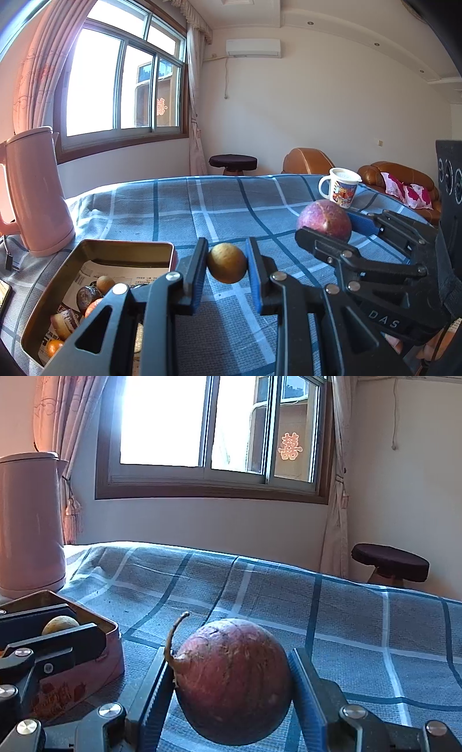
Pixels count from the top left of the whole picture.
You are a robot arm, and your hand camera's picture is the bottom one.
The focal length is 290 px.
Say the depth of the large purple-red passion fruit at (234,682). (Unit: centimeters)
8.8 cm
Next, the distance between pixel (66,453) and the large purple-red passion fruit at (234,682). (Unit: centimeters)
109.4 cm
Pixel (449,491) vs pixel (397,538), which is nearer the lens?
pixel (449,491)
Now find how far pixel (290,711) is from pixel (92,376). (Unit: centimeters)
117.6 cm
